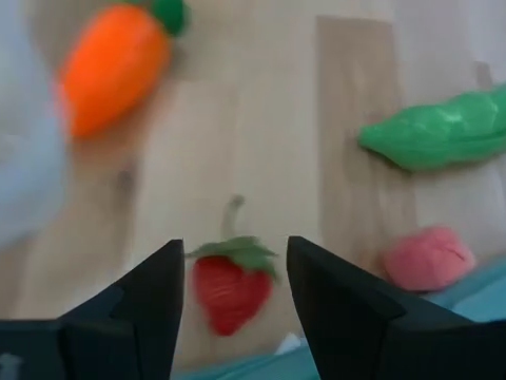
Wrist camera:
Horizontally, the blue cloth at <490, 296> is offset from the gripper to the right.
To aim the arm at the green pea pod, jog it 10.5 cm to the right and 3.1 cm up.
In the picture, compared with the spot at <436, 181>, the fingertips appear lower.
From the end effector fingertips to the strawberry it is 2.1 cm.
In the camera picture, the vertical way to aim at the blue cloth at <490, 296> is down.
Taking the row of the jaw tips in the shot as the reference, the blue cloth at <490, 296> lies below it.
